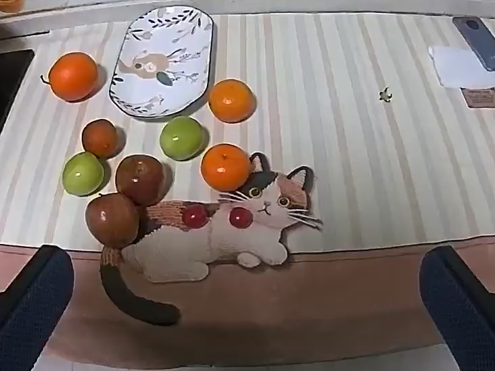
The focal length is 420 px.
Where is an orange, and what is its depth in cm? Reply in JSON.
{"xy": [224, 165], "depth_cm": 53.2}
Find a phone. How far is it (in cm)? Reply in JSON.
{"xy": [494, 59], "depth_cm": 69.3}
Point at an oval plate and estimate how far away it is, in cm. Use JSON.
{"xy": [164, 59], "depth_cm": 70.2}
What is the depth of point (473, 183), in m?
0.539
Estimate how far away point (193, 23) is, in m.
0.757
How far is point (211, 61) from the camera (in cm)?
70.2
